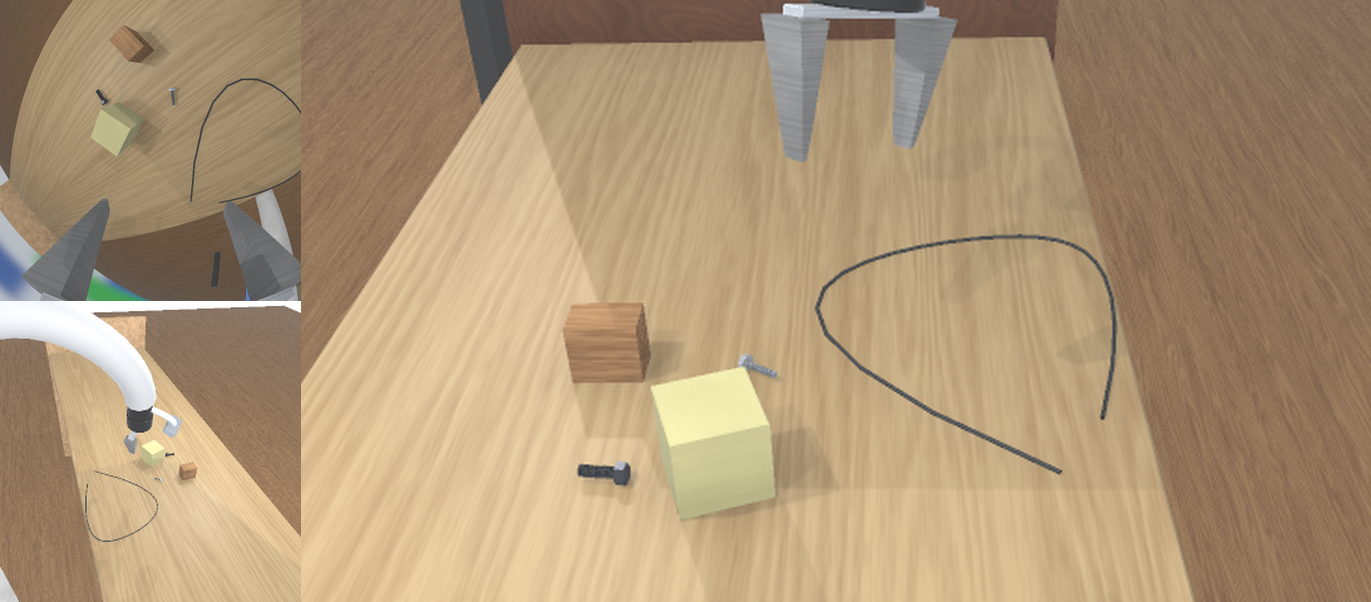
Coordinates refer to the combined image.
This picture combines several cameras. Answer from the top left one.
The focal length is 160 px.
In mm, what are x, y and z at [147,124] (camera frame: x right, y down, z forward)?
(-6, -44, 277)

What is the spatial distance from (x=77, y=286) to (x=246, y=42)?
29.9 cm

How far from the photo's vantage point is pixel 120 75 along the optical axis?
25.3 centimetres

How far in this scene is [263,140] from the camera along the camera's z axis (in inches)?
8.54

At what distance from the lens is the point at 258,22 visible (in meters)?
0.14

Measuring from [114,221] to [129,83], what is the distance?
0.39m

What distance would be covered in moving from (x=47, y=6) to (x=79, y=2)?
5.281ft

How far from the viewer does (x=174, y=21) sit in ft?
0.61

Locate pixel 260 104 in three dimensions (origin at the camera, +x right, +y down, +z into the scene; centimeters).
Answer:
(16.5, -7.0, 19.6)

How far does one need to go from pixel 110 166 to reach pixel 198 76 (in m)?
0.26

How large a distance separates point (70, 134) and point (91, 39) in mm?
220

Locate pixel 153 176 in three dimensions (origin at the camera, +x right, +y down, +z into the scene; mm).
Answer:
(6, 53, 321)

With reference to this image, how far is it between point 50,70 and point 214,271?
2.01 m

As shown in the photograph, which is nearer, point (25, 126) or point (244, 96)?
point (244, 96)

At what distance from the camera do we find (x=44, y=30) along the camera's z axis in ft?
3.41

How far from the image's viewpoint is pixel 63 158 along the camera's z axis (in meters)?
0.40

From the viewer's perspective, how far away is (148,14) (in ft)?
0.63

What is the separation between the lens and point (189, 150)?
0.27m

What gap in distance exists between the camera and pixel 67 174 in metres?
0.43
